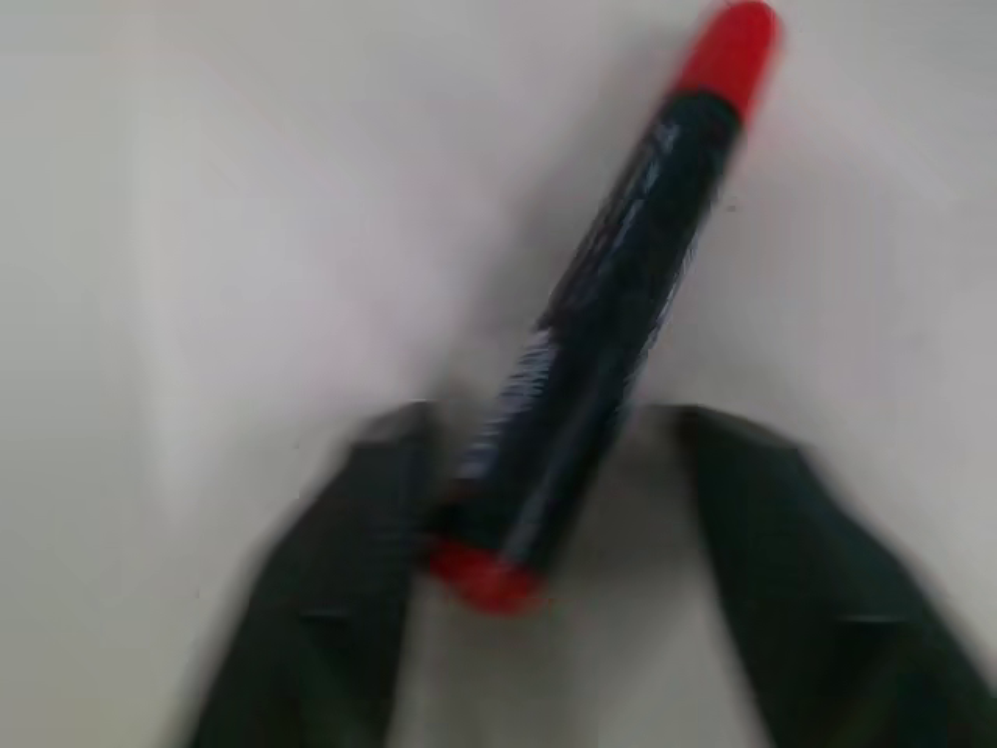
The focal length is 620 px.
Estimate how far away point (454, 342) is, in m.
0.11
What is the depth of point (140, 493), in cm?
9.6
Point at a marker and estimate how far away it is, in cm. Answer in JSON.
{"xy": [527, 468], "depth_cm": 8.4}
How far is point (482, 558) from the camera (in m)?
0.08
